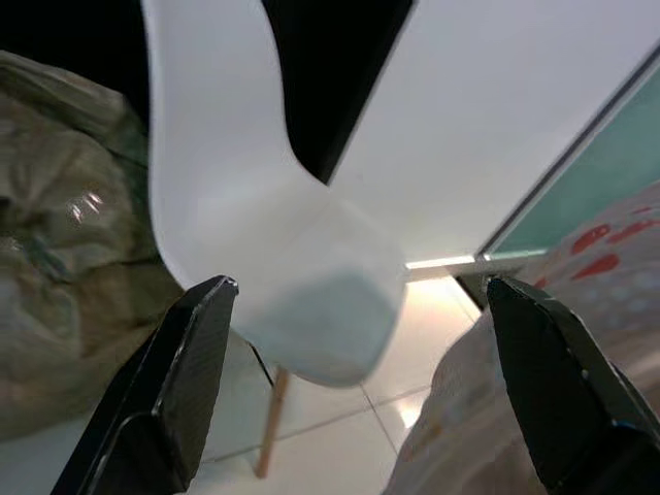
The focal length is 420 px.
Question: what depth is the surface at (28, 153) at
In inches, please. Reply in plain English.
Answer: The camera is 17 inches from the surface at (28, 153).

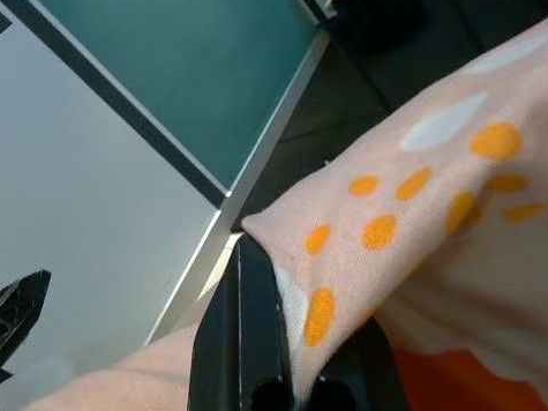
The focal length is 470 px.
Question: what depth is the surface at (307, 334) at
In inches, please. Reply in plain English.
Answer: The camera is 3 inches from the surface at (307, 334).

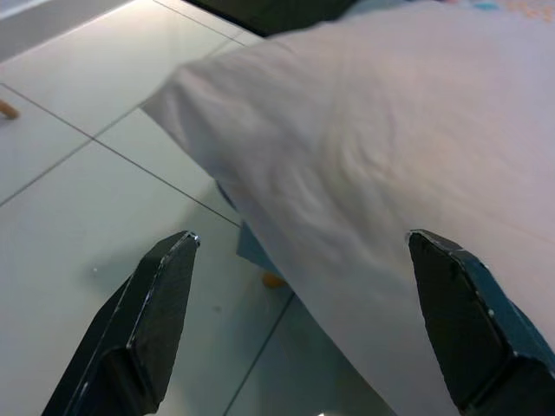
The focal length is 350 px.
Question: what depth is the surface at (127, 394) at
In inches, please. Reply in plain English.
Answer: The camera is 3 inches from the surface at (127, 394).

